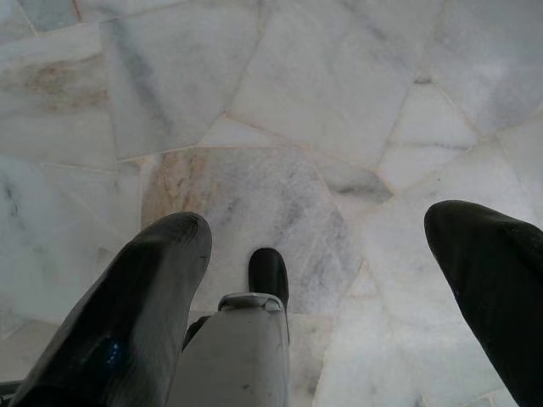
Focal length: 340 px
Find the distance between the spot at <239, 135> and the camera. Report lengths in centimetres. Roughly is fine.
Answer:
about 67 cm
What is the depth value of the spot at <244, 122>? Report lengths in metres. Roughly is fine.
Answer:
about 0.68 m
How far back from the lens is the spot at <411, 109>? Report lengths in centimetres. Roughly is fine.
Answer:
about 66 cm
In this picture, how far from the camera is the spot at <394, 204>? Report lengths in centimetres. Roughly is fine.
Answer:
about 65 cm
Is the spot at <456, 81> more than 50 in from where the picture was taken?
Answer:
no
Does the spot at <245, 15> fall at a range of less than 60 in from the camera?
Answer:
yes
